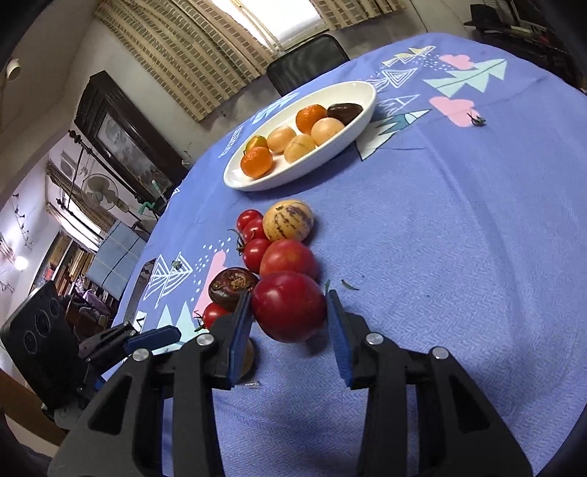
Question: How much distance separates the camera from the surface at <303, 61>?
a. 88.7cm b. 58.9cm
Answer: a. 88.7cm

Question: How much distance separates the camera from the surface at <359, 247>?
a. 33.4cm b. 159.9cm c. 73.0cm d. 15.2cm
Answer: d. 15.2cm

Question: How much distance separates the camera from the surface at <181, 324>?
a. 22.6cm b. 41.0cm
Answer: a. 22.6cm

Question: How much distance separates the camera from the surface at <201, 69>?
a. 104.9cm b. 60.8cm
Answer: a. 104.9cm

Question: How much distance separates the camera from the surface at <131, 183>?
a. 336.7cm b. 161.5cm
Answer: b. 161.5cm

Question: How much distance separates the camera from the surface at <408, 95>?
a. 13.0cm b. 23.1cm
Answer: b. 23.1cm

Question: How distant is the surface at <201, 69> from the surface at <203, 257>?
a. 65.5cm b. 141.7cm c. 30.3cm
Answer: b. 141.7cm

Question: Distance of the surface at <203, 257> from the lens?
a. 28.9cm b. 14.0cm c. 6.8cm
Answer: a. 28.9cm

